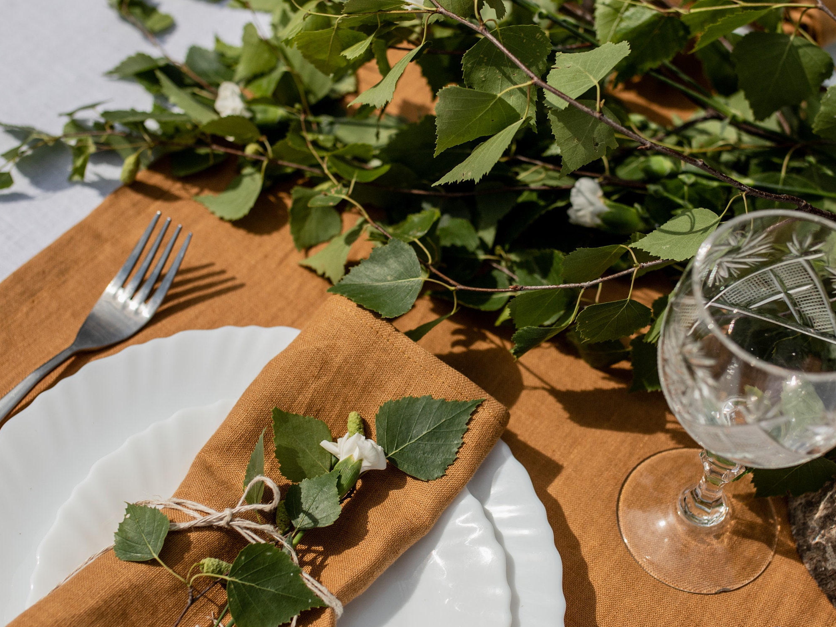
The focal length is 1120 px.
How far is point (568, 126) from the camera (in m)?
0.415
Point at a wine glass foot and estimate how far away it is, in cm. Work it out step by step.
Pixel: (689, 539)
Opposite edges: (621, 489), (766, 565)
Apparent size = sqrt((766 - 621)**2 + (565 - 489)**2) = 164 px
Real size ~ 6.7 cm
Distance from the camera = focal length * real size / apparent size = 1120 * 6.7 / 164 = 45.8 cm
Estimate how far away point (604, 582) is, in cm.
44.0
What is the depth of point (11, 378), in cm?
46.7
